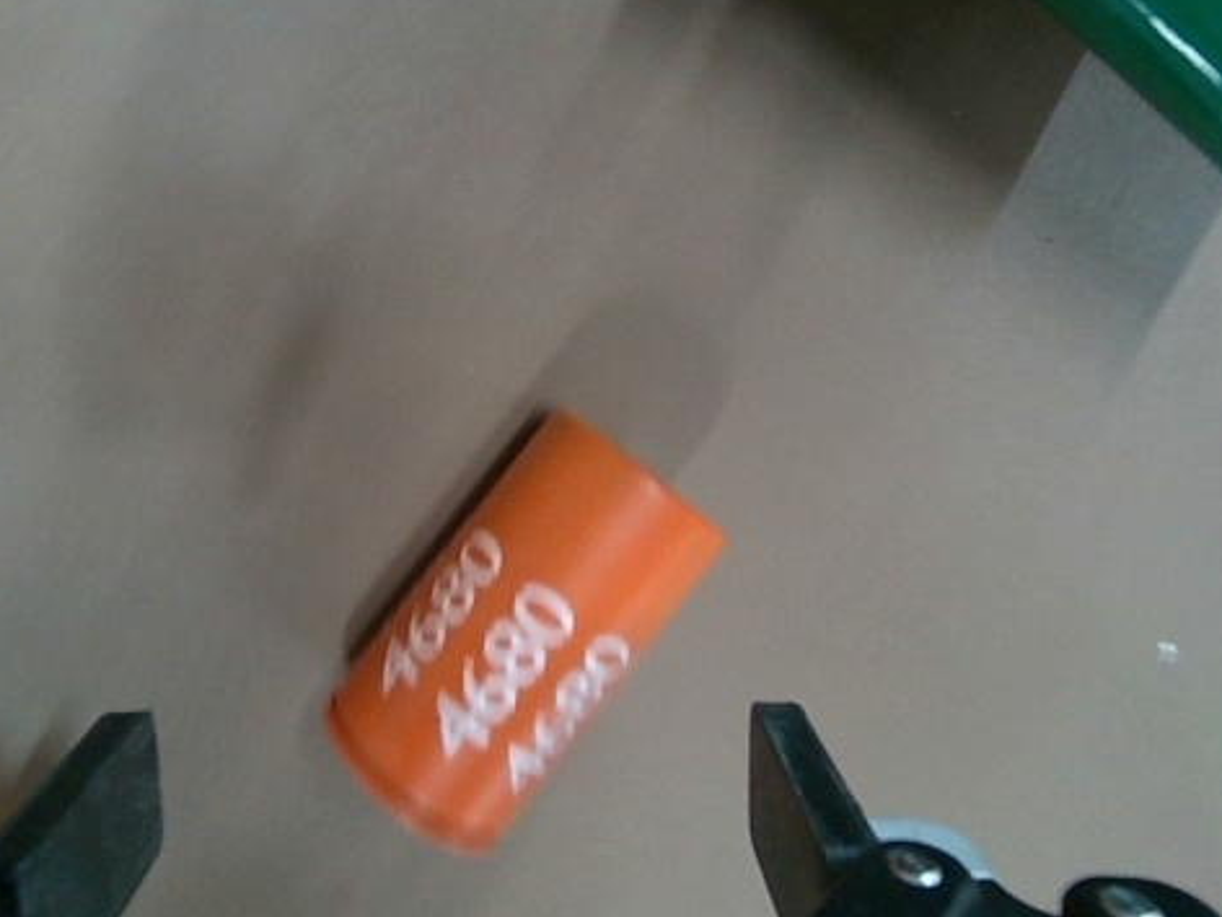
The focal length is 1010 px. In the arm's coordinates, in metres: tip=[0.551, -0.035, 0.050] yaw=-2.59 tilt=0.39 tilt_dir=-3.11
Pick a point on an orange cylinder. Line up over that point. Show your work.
Orange cylinder: pixel (529, 664)
Spot straight below the gripper: (412, 627)
Gap right in the picture ≈ 0.020 m
Gap up in the picture ≈ -0.004 m
Picture right, in the arm's axes = (cos(yaw), sin(yaw)) = (cos(-2.59), sin(-2.59)) = (-0.852, -0.524)
Picture up, in the arm's axes = (-sin(yaw), cos(yaw)) = (0.524, -0.852)
Move = gap right × picture right + gap up × picture up = 0.020 × (-0.852, -0.524) + (-0.004) × (0.524, -0.852) = (-0.019, -0.007) m
Target = tip + move = (0.551, -0.035) + (-0.019, -0.007) = (0.532, -0.042) m
Length of the move = √((-0.019)² + (-0.007)²) = 0.02025 m
Lined up before the move (within 0.02 m)? 0.02025 ≥ 0.02, so no
